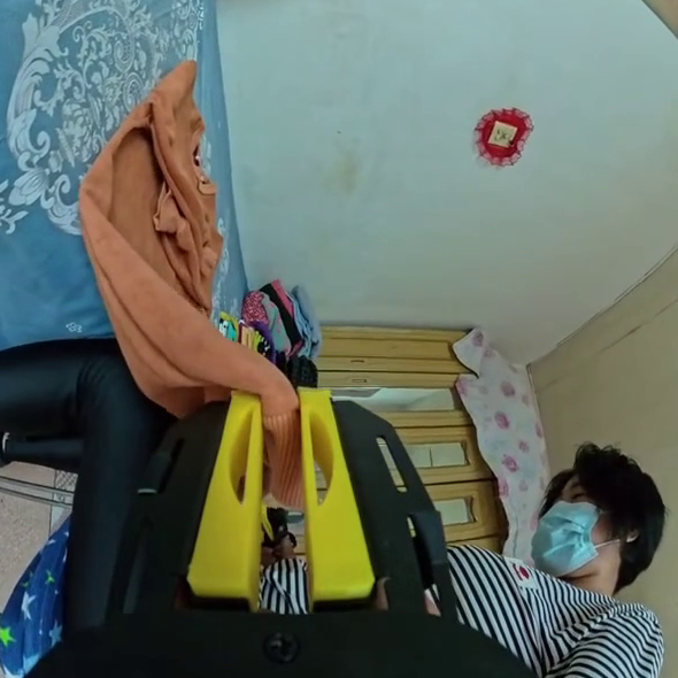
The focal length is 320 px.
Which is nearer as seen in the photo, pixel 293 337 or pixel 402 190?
pixel 402 190

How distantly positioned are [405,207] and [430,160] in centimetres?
28.3

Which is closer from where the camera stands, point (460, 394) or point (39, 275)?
point (39, 275)

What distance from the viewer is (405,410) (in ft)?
7.09

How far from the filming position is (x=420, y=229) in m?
1.70

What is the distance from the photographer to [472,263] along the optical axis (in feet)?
6.41

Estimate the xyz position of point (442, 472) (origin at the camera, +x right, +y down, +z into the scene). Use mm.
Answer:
(721, 850, 1990)

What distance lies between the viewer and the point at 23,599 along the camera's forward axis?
0.12 meters

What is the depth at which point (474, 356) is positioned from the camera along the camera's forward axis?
2.41 m

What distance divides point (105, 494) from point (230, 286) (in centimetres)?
121.8

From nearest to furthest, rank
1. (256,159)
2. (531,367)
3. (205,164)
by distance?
(205,164)
(256,159)
(531,367)

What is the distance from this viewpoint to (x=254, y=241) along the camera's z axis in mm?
1645

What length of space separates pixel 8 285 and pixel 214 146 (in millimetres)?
886

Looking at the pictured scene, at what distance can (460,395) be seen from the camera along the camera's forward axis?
2244 millimetres

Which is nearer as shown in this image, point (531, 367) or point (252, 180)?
point (252, 180)

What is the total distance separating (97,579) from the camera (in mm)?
166

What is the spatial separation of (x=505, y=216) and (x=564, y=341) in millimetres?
2010

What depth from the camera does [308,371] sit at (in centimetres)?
146.4

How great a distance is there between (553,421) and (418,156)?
2854 millimetres

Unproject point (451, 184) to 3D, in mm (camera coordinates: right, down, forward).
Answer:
(549, -750, 1467)

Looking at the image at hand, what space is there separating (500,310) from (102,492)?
8.753 feet

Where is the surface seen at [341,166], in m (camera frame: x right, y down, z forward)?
(0.035, -0.760, 1.347)

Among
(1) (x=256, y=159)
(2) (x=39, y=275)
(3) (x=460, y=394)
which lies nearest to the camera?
(2) (x=39, y=275)
